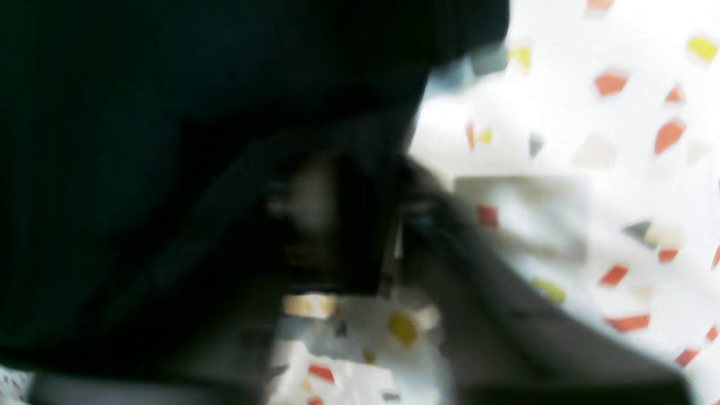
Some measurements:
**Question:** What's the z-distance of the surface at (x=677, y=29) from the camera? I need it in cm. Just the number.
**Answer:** 8.1

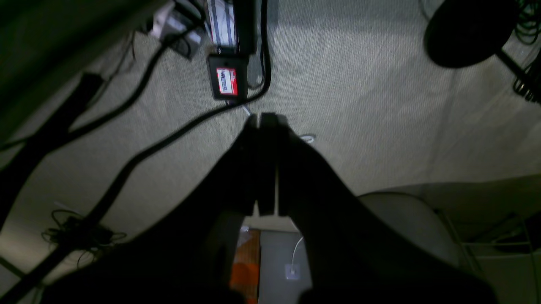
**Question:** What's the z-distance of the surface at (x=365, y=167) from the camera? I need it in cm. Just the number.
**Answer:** 90.5

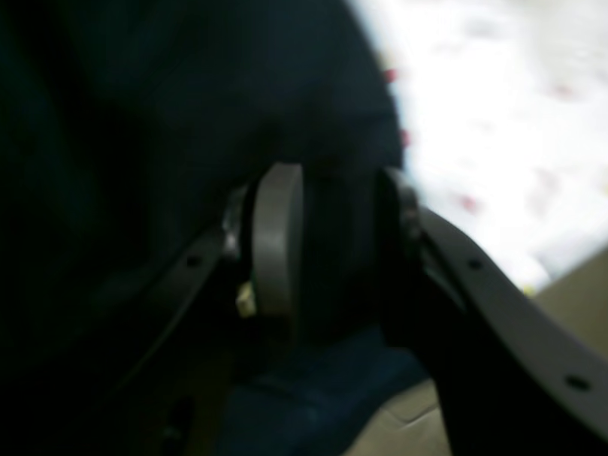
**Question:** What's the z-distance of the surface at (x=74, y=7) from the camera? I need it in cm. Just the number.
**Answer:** 14.5

